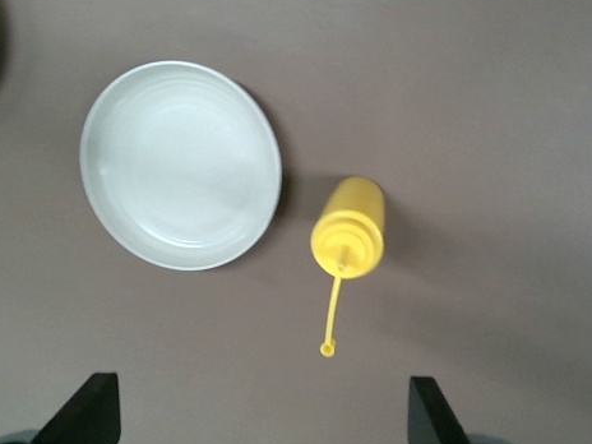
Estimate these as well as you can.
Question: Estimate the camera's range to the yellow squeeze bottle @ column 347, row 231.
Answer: 31.6 cm.

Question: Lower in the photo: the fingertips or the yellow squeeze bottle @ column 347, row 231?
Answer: The fingertips.

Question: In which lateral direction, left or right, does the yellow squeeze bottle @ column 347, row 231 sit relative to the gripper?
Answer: Right.

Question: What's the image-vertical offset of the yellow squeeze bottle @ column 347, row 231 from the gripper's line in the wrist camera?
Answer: 2.7 cm up.

